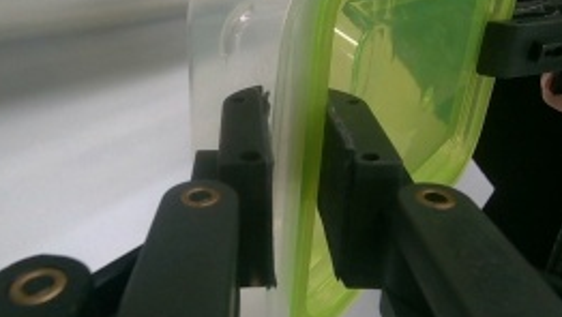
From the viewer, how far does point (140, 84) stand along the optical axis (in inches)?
12.24

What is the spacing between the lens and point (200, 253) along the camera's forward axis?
6.2 centimetres

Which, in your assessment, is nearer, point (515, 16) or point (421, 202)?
point (421, 202)

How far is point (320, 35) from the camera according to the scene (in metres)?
0.096

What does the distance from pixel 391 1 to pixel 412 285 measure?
4.85 inches

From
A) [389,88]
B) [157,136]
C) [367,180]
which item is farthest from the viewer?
[157,136]

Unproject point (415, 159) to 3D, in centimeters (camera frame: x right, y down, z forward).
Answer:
(6.3, 0.0, 22.2)

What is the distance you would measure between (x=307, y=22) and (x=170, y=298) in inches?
2.50

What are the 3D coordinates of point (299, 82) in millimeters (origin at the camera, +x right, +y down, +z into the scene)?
(4, -16, 100)

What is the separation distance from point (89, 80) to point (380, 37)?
196 mm

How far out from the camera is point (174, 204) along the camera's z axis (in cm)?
7.2

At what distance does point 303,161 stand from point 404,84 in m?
0.107

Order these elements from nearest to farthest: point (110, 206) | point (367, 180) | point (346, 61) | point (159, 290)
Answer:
1. point (159, 290)
2. point (367, 180)
3. point (346, 61)
4. point (110, 206)

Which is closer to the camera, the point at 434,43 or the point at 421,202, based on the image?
the point at 421,202

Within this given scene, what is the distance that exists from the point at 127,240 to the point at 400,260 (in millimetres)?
211

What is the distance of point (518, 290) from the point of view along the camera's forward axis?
0.190ft

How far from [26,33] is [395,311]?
0.277 meters

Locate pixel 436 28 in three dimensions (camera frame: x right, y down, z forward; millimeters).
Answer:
(63, -53, 189)

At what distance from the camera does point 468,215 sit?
2.84 inches

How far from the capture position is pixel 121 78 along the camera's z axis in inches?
11.94

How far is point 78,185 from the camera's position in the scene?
254 millimetres

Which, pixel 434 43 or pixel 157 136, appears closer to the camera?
pixel 434 43

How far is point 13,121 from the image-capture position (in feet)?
0.810
